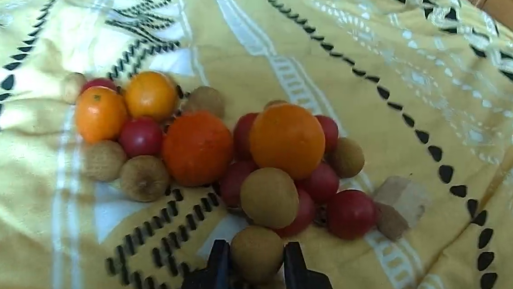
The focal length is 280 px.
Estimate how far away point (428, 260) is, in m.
0.141
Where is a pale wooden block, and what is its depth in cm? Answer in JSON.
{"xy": [401, 199], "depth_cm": 14.0}
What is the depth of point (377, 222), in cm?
15.3
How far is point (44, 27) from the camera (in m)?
0.189
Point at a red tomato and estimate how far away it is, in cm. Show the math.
Location: (352, 214)
Edge pixels: (352, 189), (352, 239)
Span in pixels = 239 - 189 = 50 px
Physical span ≈ 2.7 cm
Depth = focal length × physical span / span in pixels = 280 × 2.7 / 50 = 15.1 cm
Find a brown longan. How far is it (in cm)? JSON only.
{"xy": [257, 254], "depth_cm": 11.1}
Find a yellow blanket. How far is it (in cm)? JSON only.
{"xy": [35, 240], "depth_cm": 10.2}
